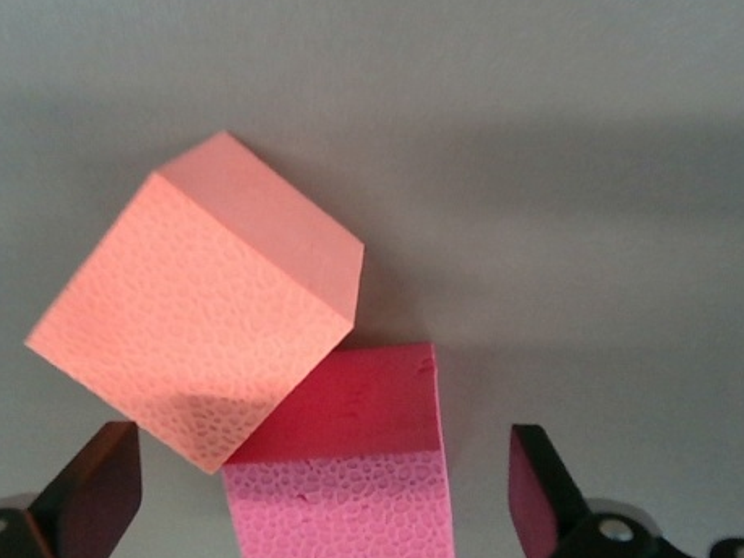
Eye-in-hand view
Reaching the pink block seen at (x=216, y=292) means the fingers travel 0.024 metres to the left, 0.047 metres up and 0.012 metres back.
